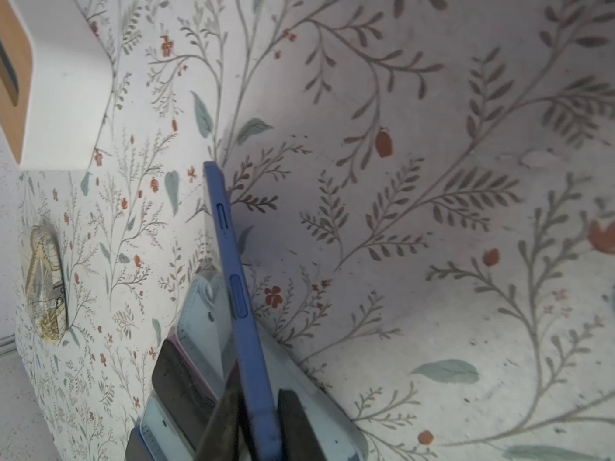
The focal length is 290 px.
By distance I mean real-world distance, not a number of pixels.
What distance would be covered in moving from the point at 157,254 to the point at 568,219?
0.254m

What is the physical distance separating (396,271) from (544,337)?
5.4 cm

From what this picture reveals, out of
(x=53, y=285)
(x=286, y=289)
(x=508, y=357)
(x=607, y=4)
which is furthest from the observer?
(x=53, y=285)

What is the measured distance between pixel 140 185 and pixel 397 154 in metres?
0.211

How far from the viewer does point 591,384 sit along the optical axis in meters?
0.119

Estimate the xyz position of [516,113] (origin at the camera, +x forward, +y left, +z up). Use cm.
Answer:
(11.9, -7.2, 3.8)

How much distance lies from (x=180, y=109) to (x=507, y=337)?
0.727ft

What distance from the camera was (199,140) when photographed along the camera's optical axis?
0.197m

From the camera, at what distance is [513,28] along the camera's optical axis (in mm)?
117

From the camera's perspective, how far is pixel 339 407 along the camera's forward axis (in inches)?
6.66

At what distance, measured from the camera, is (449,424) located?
0.469ft

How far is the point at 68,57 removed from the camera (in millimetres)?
206

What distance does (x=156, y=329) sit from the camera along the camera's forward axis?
0.258 metres

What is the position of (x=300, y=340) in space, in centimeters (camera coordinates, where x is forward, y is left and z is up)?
(17.6, 0.6, -6.2)

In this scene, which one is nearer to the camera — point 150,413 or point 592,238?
point 592,238

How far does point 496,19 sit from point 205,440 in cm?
15.6

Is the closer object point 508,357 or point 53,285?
point 508,357

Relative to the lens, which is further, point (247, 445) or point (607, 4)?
point (607, 4)

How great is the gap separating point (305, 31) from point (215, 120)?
0.074 meters

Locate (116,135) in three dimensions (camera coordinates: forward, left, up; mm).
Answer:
(250, 178, 83)

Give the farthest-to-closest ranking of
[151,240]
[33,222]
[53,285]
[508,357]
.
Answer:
[33,222] > [53,285] > [151,240] > [508,357]

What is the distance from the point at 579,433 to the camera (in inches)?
4.82

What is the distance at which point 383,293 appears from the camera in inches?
5.87
